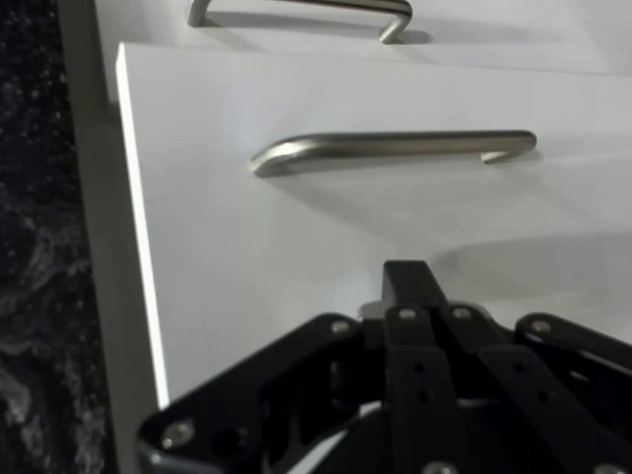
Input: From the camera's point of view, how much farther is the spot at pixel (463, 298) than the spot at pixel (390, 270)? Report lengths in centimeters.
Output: 3.2
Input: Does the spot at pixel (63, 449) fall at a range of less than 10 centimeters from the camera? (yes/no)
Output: No.
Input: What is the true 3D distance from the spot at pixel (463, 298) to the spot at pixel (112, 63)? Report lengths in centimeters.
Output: 16.5
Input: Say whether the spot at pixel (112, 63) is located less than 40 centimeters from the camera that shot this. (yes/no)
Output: Yes.
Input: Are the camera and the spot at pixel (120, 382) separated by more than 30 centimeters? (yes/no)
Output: No.
